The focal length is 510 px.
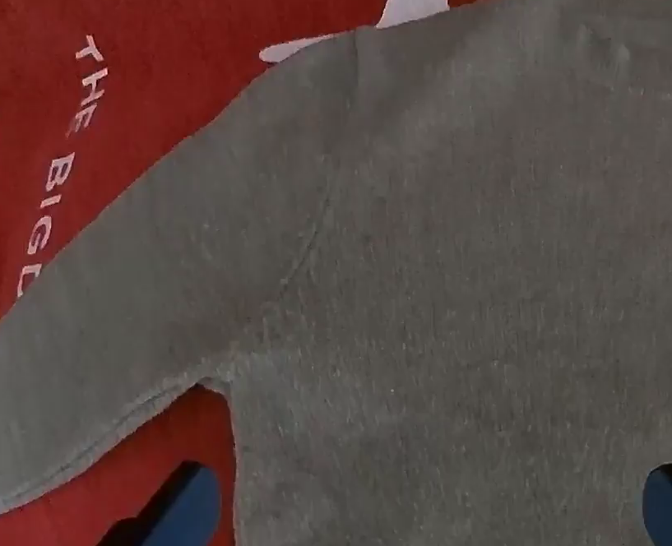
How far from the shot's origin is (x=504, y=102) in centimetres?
21.3

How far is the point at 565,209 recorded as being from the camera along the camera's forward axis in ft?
0.622

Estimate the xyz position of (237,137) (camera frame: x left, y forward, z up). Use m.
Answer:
(0.051, 0.250, 0.068)

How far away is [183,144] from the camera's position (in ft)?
0.893

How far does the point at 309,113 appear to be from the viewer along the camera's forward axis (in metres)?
0.239

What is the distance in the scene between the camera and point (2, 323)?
11.73 inches

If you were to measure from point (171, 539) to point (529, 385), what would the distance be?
135 millimetres

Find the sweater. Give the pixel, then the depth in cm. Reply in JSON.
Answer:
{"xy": [548, 293], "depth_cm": 18.1}

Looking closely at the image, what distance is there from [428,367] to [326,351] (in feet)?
0.134

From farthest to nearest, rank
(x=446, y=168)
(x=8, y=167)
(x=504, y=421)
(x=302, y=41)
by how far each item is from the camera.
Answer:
(x=8, y=167)
(x=302, y=41)
(x=446, y=168)
(x=504, y=421)

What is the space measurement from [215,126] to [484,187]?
0.485 feet

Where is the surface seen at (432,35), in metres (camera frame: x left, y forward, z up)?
(-0.044, 0.236, 0.121)

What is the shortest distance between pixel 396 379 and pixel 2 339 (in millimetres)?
274

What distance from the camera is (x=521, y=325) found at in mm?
181

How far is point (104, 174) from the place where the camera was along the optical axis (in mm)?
310

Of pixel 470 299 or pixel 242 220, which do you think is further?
pixel 242 220

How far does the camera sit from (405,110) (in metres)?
0.224

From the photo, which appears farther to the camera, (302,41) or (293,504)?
(302,41)
